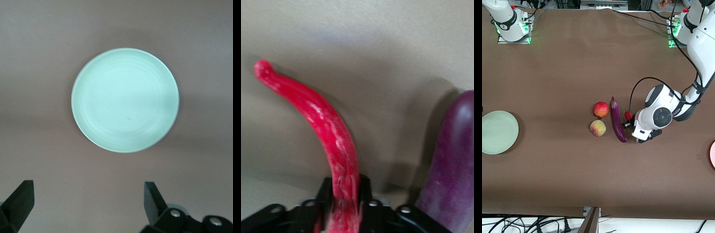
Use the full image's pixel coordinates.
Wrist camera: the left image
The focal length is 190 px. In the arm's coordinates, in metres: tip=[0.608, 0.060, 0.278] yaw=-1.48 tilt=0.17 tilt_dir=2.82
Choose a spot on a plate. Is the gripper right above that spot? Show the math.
Plate: pixel (124, 100)
Spot straight below the gripper: (105, 111)
Offset right in the picture ≈ 0.045 m
Offset up in the picture ≈ 0.026 m
Picture right, in the arm's axes = (cos(yaw), sin(yaw)) = (cos(-1.48), sin(-1.48)) = (0.091, -0.996)
Picture up, in the arm's axes = (-sin(yaw), cos(yaw)) = (0.996, 0.091)
Move = offset right · picture right + offset up · picture up = 0.045 · (0.091, -0.996) + 0.026 · (0.996, 0.091) = (0.030, -0.042) m
Target = tip + move = (0.608, 0.060) + (0.030, -0.042) = (0.638, 0.018) m
Length of the move = √(0.030² + (-0.042)²) = 0.052 m
Lined up (within 0.02 m)? 0.052 ≥ 0.02, so no
